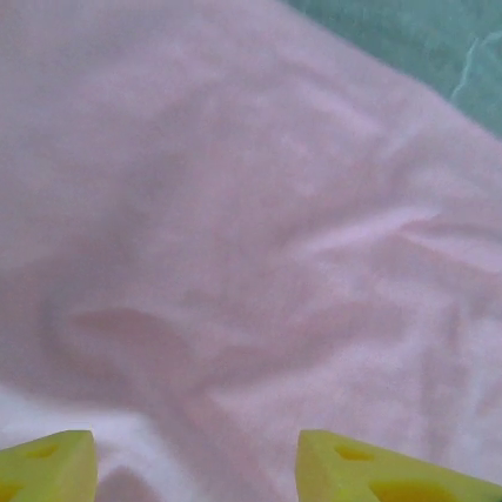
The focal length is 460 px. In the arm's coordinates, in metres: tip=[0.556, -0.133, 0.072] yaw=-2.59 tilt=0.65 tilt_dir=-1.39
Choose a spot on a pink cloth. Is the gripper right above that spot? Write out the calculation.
Pink cloth: at (174, 228)
Spot straight below the gripper: (159, 427)
Gap right in the image ≈ 0.003 m
Gap up in the image ≈ 0.057 m
Image right, in the arm's axes = (cos(yaw), sin(yaw)) = (cos(-2.59), sin(-2.59)) = (-0.852, -0.524)
Image up, in the arm's axes = (-sin(yaw), cos(yaw)) = (0.524, -0.852)
Move = gap right · image right + gap up · image up = 0.003 · (-0.852, -0.524) + 0.057 · (0.524, -0.852) = (0.027, -0.050) m
Goal = tip + move = (0.556, -0.133) + (0.027, -0.050) = (0.583, -0.183) m
Distance to move = √(0.027² + (-0.050)²) = 0.057 m
Lined up (within 0.02 m)? 0.057 ≥ 0.02, so no
